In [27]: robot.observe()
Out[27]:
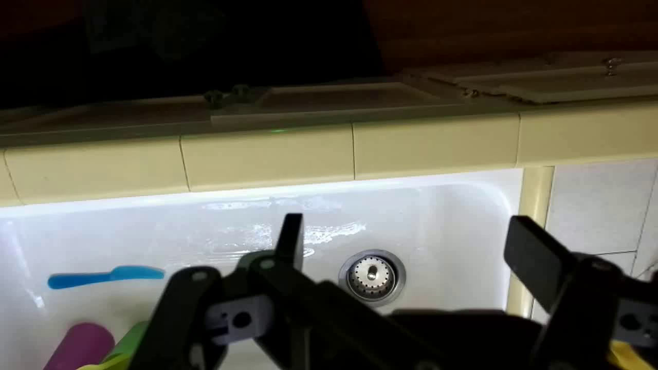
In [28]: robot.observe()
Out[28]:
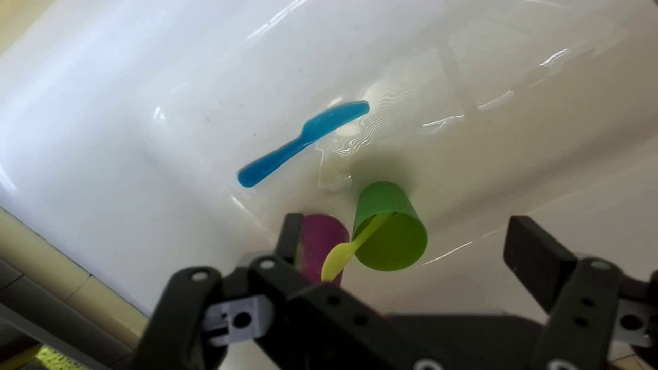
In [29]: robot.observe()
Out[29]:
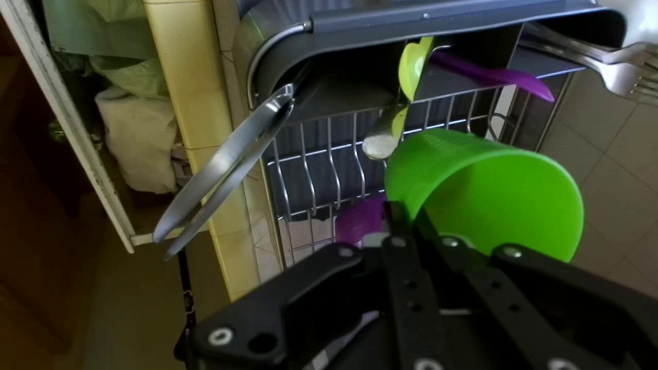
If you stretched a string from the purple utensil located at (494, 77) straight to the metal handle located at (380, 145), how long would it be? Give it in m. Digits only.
0.119
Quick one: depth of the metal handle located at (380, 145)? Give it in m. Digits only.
0.255
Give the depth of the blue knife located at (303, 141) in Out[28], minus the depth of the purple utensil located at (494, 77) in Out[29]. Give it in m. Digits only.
0.120
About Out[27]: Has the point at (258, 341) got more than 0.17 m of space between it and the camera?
No.
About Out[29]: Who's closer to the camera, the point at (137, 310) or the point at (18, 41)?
point at (18, 41)
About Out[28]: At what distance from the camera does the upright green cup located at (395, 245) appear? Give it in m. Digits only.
0.418
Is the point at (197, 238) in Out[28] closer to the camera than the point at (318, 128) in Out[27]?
No.
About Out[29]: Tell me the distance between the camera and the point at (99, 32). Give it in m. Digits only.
0.422
